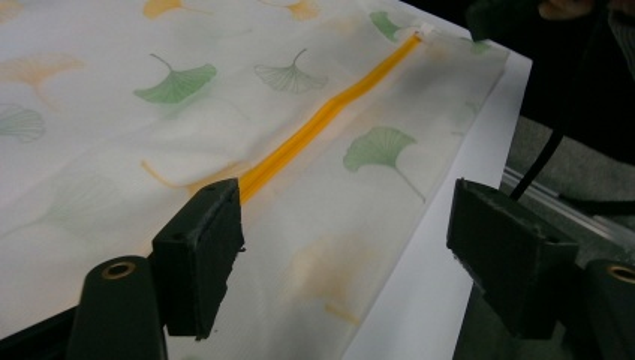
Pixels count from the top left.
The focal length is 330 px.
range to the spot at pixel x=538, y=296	0.067m
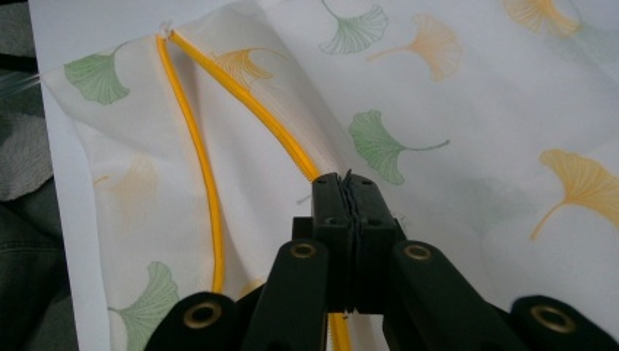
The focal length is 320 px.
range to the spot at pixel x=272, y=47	0.229m
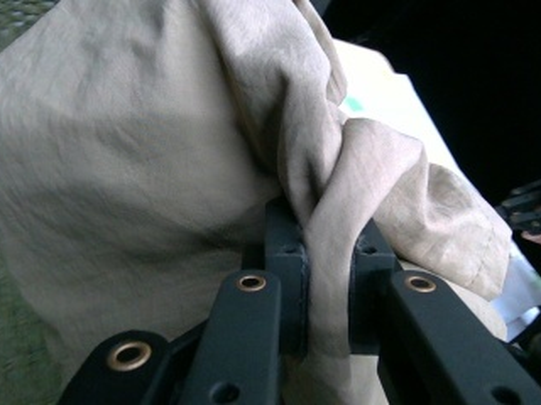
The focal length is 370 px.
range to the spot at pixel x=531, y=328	0.561m
